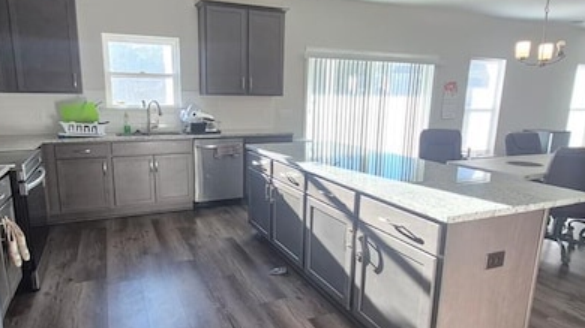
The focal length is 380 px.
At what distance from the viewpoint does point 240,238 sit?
346 cm

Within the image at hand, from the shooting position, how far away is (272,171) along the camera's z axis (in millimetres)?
2999

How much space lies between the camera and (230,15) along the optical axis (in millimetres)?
4297

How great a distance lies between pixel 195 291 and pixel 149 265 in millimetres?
575

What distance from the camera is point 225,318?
224cm

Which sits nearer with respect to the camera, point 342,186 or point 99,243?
point 342,186

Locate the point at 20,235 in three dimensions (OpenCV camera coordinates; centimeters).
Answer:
(-153, 41, 204)

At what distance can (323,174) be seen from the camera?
90.3 inches

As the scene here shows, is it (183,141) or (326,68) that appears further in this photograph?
(326,68)

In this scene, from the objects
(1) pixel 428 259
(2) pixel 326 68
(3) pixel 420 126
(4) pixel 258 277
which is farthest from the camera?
(3) pixel 420 126

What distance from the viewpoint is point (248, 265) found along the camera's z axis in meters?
2.93

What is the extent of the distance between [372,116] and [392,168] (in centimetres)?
355

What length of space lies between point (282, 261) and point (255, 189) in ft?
2.32

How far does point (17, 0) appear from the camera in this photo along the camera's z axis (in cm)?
343

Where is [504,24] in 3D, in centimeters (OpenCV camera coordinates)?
(354, -233, 676)

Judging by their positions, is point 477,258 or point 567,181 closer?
point 477,258

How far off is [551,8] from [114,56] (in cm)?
597

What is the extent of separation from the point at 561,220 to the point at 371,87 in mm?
2982

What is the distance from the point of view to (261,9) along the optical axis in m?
4.45

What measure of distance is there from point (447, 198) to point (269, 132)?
3.22m

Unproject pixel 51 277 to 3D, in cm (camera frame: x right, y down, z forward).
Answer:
(-173, 82, 261)

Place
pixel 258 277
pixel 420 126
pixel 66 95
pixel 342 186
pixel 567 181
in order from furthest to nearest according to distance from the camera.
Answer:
pixel 420 126
pixel 66 95
pixel 567 181
pixel 258 277
pixel 342 186

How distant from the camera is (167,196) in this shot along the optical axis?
4.07 meters
